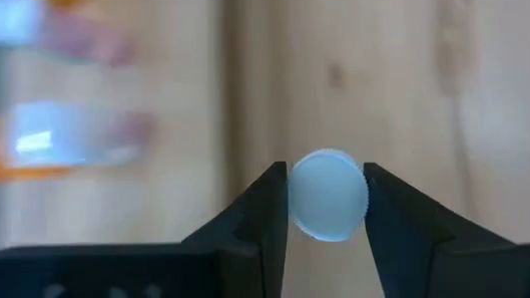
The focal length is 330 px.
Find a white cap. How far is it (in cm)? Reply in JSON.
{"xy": [326, 184], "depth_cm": 9.9}
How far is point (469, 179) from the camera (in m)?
0.177
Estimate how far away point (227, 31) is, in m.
0.234
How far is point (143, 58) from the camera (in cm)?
20.0
